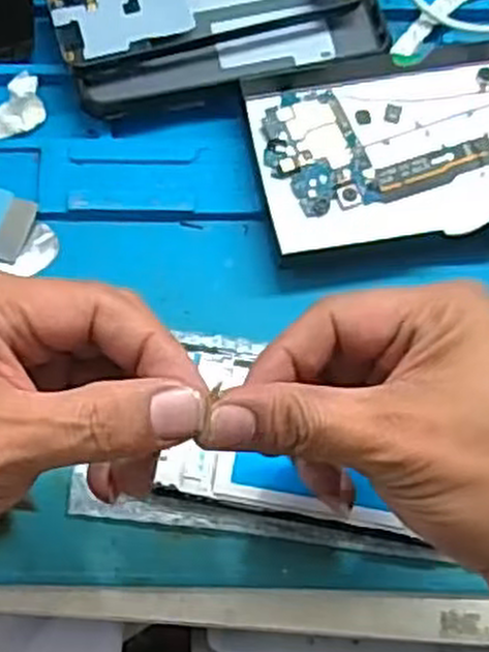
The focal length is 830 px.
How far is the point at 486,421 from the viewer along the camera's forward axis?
0.270 metres

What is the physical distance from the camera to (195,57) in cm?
45.5

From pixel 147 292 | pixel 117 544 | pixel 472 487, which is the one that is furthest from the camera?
pixel 147 292

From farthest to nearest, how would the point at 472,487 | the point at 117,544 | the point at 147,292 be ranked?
the point at 147,292 > the point at 117,544 > the point at 472,487

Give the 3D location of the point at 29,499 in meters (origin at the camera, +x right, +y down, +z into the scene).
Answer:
(-0.099, 0.079, 0.363)

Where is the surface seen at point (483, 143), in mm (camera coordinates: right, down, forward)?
(118, -90, 457)

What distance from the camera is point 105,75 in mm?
441

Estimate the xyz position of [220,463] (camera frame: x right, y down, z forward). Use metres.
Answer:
(-0.011, 0.063, 0.375)

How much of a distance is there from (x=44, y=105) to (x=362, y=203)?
17.5cm

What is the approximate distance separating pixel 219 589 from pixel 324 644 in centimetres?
7.8

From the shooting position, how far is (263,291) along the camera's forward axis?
419 millimetres

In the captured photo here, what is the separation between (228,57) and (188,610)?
285 mm

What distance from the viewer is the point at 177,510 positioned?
36.8cm

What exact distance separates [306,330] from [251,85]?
20.3 centimetres

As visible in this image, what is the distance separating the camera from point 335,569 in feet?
1.222

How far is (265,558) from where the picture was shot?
1.209 feet

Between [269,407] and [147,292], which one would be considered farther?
[147,292]

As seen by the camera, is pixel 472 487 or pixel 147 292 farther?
pixel 147 292

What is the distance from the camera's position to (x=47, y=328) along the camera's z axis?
27.1 centimetres

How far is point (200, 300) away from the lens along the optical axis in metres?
0.418

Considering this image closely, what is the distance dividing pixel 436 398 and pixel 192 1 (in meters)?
0.283

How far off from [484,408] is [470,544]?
0.145ft
